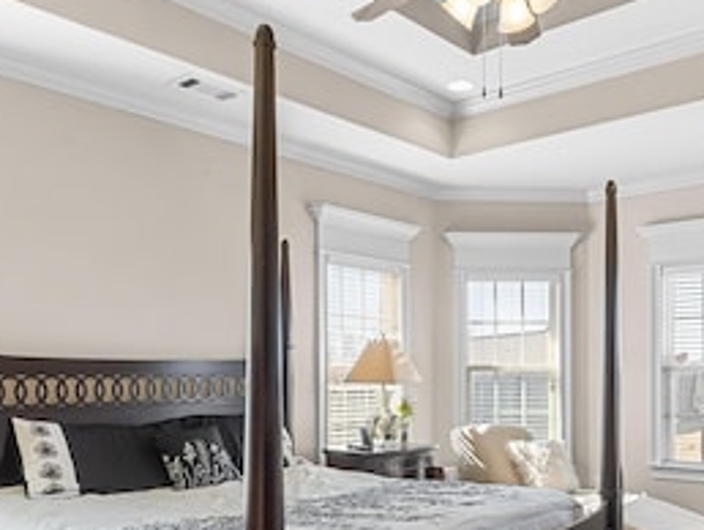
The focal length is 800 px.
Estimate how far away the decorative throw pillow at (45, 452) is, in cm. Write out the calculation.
Edge pixels: (37, 419), (54, 497)
True size ≈ 34.7 cm
Apparent size = √((54 - 37)² + (497 - 419)²) = 80 px
Distance = focal length × true size / apparent size = 800 × 34.7 / 80 = 347.0 cm
